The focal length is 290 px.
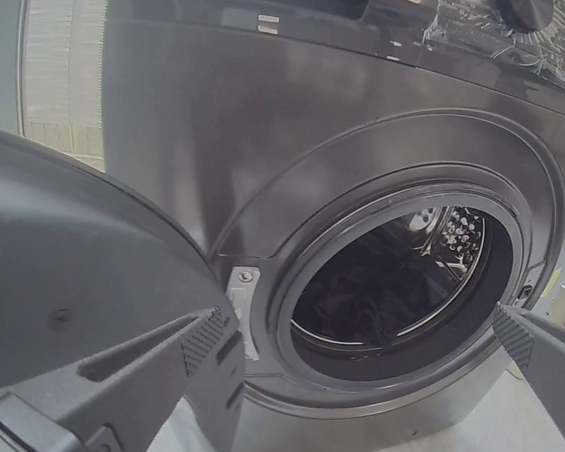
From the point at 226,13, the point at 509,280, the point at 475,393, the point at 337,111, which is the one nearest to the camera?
the point at 226,13

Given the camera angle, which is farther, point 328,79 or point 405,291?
point 405,291

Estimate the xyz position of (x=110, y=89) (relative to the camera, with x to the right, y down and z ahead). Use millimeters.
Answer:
(-115, -80, 164)

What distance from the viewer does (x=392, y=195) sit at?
0.723ft

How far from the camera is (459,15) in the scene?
0.132 metres

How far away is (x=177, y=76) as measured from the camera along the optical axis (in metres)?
0.163

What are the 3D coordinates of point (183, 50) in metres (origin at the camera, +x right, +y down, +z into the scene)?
(-0.065, -0.102, 0.154)

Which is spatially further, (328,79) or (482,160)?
(482,160)

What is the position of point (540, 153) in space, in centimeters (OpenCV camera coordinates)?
(24.9, -6.1, 20.2)

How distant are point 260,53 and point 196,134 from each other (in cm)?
6.7

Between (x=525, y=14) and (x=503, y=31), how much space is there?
0.075ft

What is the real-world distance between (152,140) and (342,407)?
1.416 feet

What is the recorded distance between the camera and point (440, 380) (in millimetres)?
405

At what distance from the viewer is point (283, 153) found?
19.3 cm

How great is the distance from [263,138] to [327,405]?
390 mm

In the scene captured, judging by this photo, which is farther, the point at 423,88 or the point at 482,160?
the point at 482,160

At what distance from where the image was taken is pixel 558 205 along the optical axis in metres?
0.241

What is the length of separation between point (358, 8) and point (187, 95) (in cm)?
12.0

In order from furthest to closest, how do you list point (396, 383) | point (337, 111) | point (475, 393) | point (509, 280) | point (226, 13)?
point (475, 393)
point (396, 383)
point (509, 280)
point (337, 111)
point (226, 13)

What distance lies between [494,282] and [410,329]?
6.64 inches

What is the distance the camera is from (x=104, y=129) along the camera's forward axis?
0.177m

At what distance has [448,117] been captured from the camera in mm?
182

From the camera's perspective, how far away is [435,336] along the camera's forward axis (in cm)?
41.3
